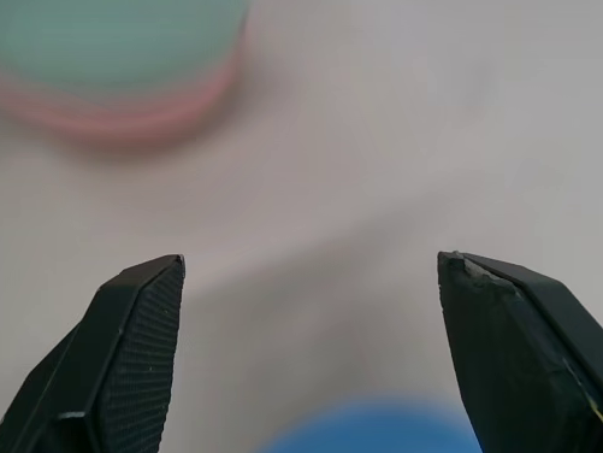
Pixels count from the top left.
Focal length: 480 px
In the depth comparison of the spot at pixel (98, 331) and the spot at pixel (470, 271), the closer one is the spot at pixel (98, 331).
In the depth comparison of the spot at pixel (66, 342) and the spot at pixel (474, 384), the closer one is the spot at pixel (66, 342).
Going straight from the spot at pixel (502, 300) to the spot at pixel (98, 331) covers 0.06 m.
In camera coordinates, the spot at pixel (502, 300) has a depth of 0.08 m.
